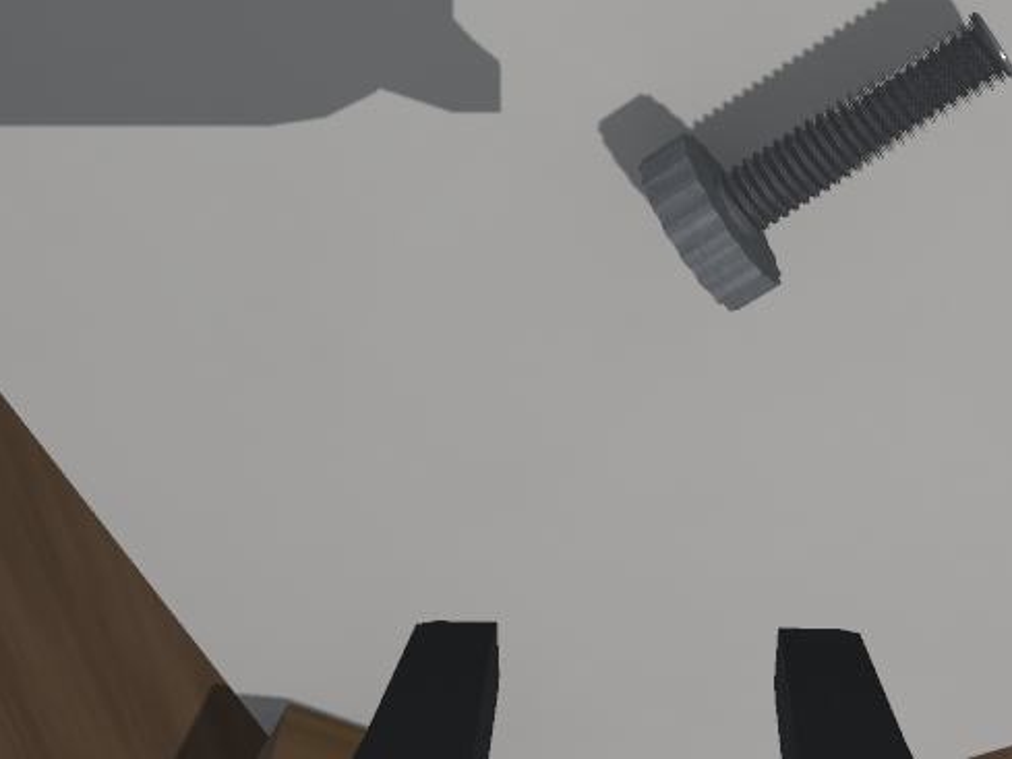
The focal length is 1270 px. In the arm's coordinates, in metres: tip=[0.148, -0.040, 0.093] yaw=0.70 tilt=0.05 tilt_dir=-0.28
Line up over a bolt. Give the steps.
Bolt: at (801, 164)
Going straight down, the gripper lands at: (626, 182)
Error right in the picture ≈ 0.022 m
Error up in the picture ≈ 0.009 m
Picture right, in the arm's axes = (cos(yaw), sin(yaw)) = (cos(0.70), sin(0.70)) = (0.765, 0.644)
Picture up, in the arm's axes = (-sin(yaw), cos(yaw)) = (-0.644, 0.765)
Move = error right * picture right + error up * picture up = 0.022 * (0.765, 0.644) + 0.009 * (-0.644, 0.765) = (0.011, 0.021) m
Target = tip + move = (0.148, -0.040) + (0.011, 0.021) = (0.159, -0.019) m
Distance to move = sqrt(0.011^2 + 0.021^2) = 0.024 m
Lined up before the move (within 0.02 m)? 0.024 >= 0.02, so no
